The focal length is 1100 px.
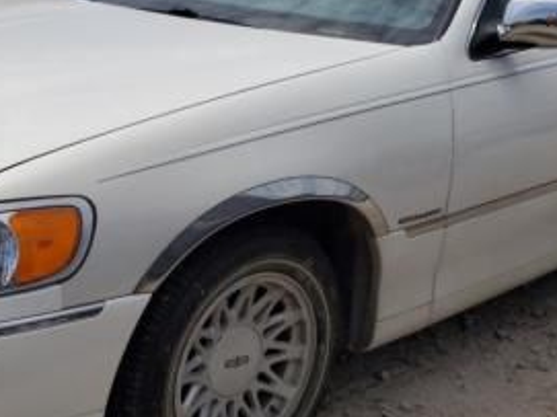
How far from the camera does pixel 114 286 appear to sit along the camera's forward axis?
90.1 inches

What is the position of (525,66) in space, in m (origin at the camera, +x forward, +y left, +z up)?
(3.30, -0.72, 0.42)

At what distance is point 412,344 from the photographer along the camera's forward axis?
383cm

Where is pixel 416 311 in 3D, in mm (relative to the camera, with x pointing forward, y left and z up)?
(3186, -391, -295)

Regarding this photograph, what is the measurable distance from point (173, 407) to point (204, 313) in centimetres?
23

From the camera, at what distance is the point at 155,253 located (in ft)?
7.71

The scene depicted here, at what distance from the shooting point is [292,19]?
10.3 ft

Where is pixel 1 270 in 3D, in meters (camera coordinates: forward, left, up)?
(2.13, 0.55, -0.12)

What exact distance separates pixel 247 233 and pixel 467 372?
4.39ft

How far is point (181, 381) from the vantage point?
2605 mm

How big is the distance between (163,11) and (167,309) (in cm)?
120

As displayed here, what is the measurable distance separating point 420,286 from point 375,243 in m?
0.30

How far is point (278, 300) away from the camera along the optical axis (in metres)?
2.83

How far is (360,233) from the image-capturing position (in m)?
2.91

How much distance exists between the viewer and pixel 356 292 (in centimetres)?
303

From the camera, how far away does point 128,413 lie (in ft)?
8.09

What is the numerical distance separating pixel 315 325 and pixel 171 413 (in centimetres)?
54
